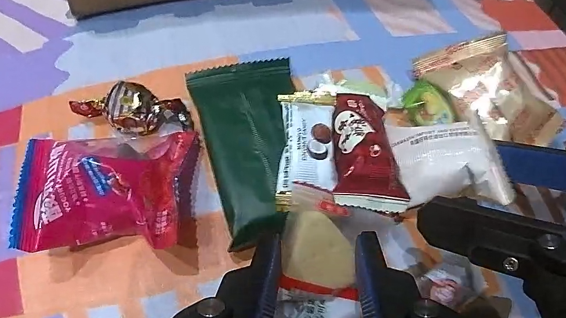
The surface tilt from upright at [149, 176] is 48 degrees.
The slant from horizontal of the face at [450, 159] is 28 degrees.
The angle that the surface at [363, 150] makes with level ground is 4 degrees.
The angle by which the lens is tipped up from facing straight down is 31 degrees.
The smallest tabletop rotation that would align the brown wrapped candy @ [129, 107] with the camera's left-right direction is 4 degrees.
